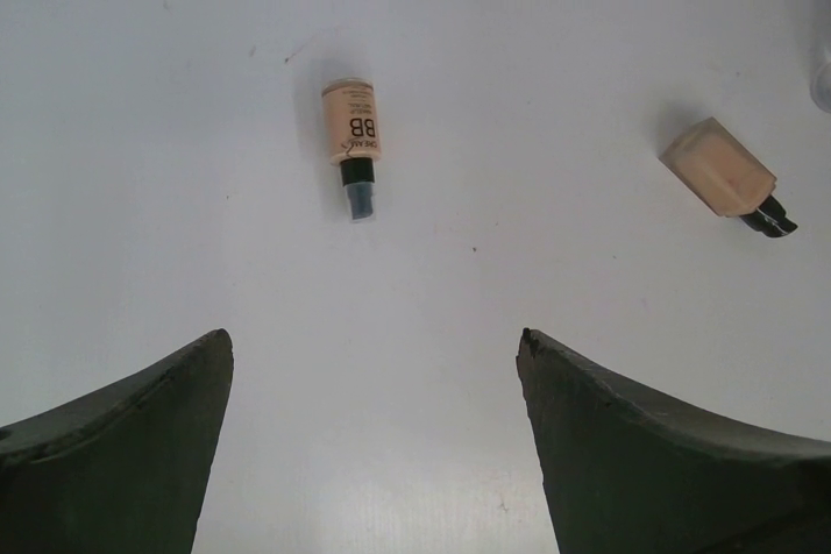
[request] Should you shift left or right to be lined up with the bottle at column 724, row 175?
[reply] right
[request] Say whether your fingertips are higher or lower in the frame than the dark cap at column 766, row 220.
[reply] lower
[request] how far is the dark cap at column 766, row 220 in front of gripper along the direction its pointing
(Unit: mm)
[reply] 177 millimeters
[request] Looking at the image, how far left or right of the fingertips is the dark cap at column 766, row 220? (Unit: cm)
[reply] 28.0 centimeters right
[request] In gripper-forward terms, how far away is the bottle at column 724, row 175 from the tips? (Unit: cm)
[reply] 19.6 centimeters
